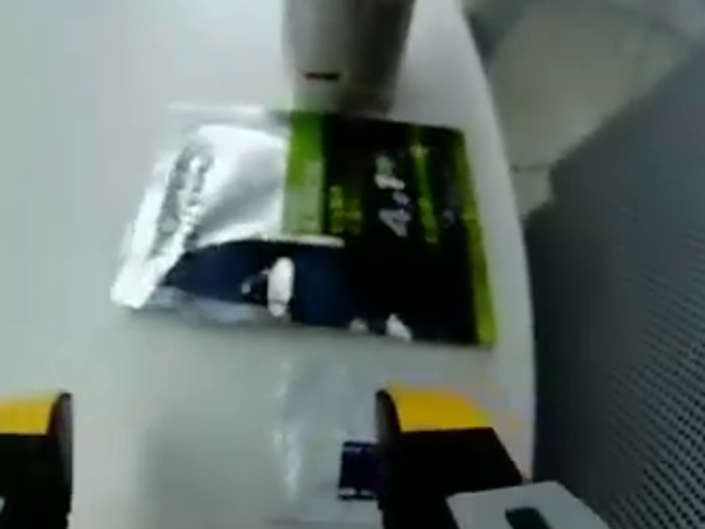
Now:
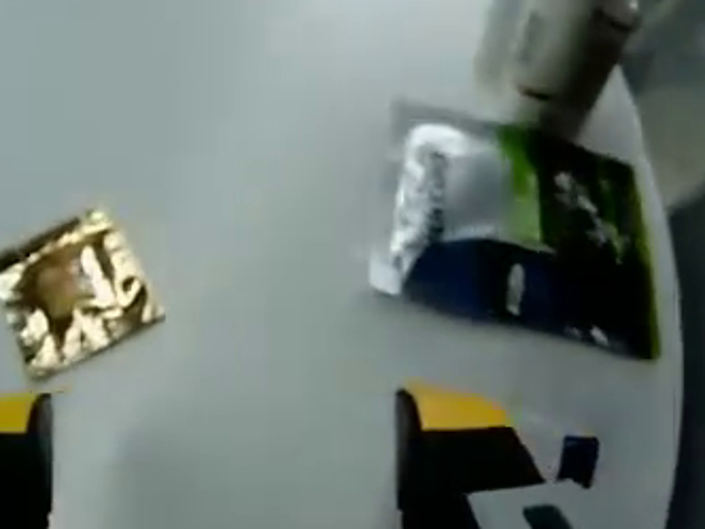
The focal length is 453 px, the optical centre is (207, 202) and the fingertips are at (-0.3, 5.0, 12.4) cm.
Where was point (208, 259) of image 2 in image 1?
out of view
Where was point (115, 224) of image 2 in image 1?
out of view
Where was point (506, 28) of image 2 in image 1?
[288, 10]
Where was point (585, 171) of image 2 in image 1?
[389, 146]
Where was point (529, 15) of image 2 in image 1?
out of view
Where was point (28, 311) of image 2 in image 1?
out of view
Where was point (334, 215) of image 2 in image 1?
[96, 234]
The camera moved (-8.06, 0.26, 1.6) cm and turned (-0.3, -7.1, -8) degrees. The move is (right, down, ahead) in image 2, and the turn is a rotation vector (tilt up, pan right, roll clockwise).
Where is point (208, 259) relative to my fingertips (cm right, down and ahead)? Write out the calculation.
In image 1: out of view, so can't triangulate
Depth ≈ 18.3 cm
Right of the camera = (x - centre x) × depth / focal length = (208 - 207) × 18.3 / 453 = 0.0 cm
Down from the camera = (y - centre y) × depth / focal length = (259 - 202) × 18.3 / 453 = 2.3 cm
From the fingertips = (right, down, depth) - fingertips = (0.0, 2.3, 18.3) - (-0.3, 5.0, 12.4) = (0.3, -2.7, 5.9) cm
Between the fingers? no
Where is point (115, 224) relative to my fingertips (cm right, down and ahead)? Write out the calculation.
In image 1: out of view, so can't triangulate
Depth ≈ 19.9 cm
Right of the camera = (x - centre x) × depth / focal length = (115 - 207) × 19.9 / 453 = -4.0 cm
Down from the camera = (y - centre y) × depth / focal length = (224 - 202) × 19.9 / 453 = 1.0 cm
From the fingertips = (right, down, depth) - fingertips = (-4.0, 1.0, 19.9) - (-0.3, 5.0, 12.4) = (-3.7, -4.0, 7.5) cm
Between the fingers? no
